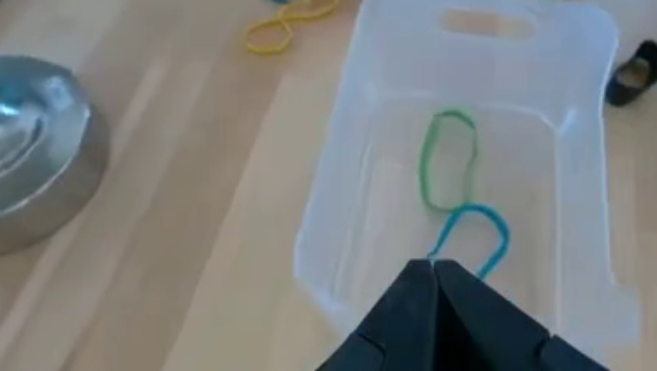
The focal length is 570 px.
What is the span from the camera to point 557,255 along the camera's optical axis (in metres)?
0.315

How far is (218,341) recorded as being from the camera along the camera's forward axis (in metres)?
0.300

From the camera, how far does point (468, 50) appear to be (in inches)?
13.92

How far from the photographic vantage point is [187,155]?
36.7 cm

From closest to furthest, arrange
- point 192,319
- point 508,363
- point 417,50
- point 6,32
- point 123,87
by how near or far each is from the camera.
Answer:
point 508,363 → point 192,319 → point 417,50 → point 123,87 → point 6,32

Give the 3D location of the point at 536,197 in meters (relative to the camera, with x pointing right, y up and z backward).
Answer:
(0.126, -0.007, -0.337)

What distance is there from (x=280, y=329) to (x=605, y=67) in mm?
239

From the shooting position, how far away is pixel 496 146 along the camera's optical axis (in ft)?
1.179

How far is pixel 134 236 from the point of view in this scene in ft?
1.107

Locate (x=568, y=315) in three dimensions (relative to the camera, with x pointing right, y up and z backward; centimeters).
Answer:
(12.9, -7.0, -29.7)

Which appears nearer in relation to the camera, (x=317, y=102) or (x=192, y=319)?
(x=192, y=319)

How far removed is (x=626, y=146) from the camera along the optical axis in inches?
13.98

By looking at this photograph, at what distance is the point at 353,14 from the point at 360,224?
0.595ft

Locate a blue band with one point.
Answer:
(471, 236)

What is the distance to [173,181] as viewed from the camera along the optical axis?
0.356m

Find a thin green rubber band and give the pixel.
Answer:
(450, 157)

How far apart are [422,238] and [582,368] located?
0.264 m

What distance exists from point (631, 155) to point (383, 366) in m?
0.343

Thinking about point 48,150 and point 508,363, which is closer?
point 508,363
